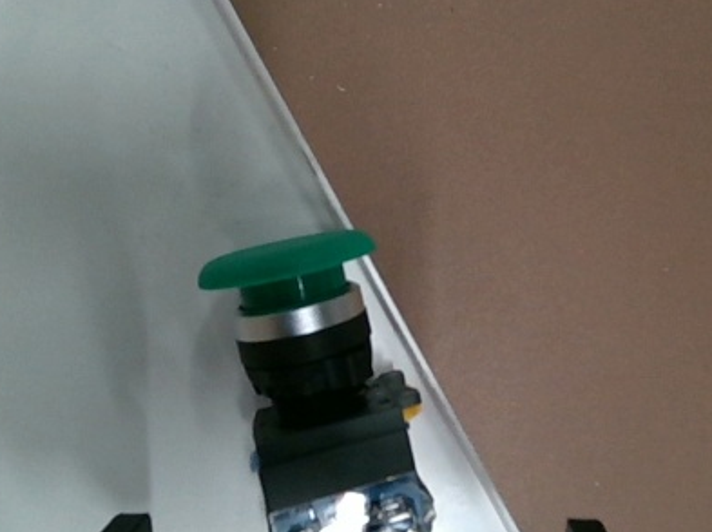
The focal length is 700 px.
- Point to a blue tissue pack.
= not in frame
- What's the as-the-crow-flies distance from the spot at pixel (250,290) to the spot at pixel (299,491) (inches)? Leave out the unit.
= 1.8
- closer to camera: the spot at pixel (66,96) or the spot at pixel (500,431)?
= spot at pixel (66,96)
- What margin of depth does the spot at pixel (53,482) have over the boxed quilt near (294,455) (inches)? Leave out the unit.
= not in this picture
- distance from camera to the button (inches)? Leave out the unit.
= 6.0
